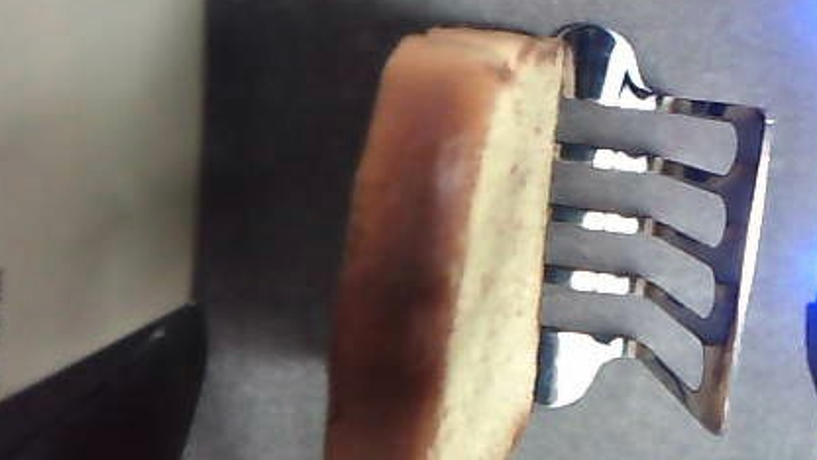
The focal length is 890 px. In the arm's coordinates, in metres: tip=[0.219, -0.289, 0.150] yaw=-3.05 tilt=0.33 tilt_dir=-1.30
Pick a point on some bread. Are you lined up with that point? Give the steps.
Bread: at (436, 311)
Spot straight below the gripper: (524, 267)
Gap right in the picture ≈ -0.011 m
Gap up in the picture ≈ 0.003 m
Picture right, in the arm's axes = (cos(yaw), sin(yaw)) = (cos(-3.05), sin(-3.05)) = (-0.996, -0.091)
Picture up, in the arm's axes = (-sin(yaw), cos(yaw)) = (0.091, -0.996)
Move = gap right · picture right + gap up · picture up = -0.011 · (-0.996, -0.091) + 0.003 · (0.091, -0.996) = (0.011, -0.002) m
Goal = tip + move = (0.219, -0.289) + (0.011, -0.002) = (0.230, -0.291) m
Length of the move = √(0.011² + (-0.002)²) = 0.011 m
Lined up (within 0.02 m)? 0.011 < 0.02, so yes
